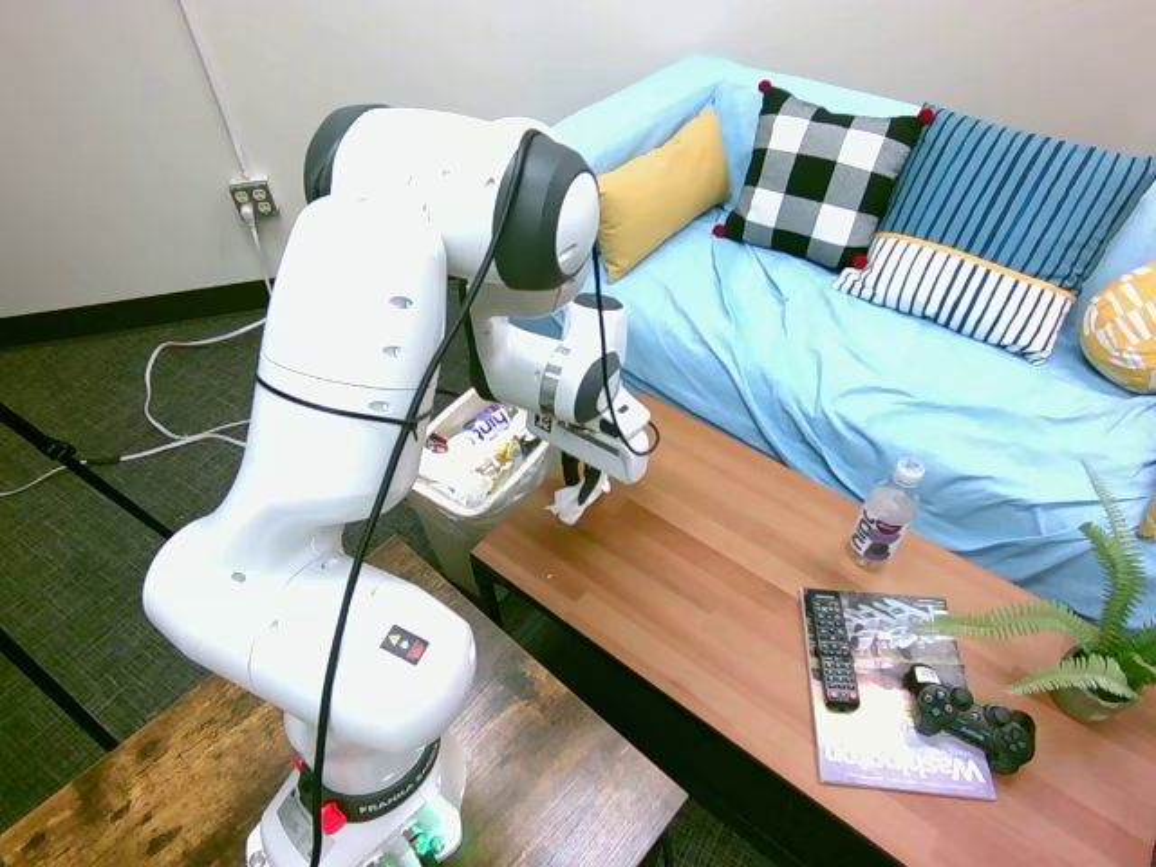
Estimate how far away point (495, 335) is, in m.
0.802
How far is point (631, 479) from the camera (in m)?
0.994
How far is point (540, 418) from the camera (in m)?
1.057
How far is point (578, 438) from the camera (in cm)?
102.4
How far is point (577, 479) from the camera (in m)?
1.095
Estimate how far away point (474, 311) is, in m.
0.758
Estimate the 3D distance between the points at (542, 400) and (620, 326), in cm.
14.4
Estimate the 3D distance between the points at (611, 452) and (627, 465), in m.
0.031
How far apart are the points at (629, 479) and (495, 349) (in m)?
0.287
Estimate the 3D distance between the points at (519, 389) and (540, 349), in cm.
5.5
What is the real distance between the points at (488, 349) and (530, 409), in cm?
9.9
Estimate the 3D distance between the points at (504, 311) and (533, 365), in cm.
14.5
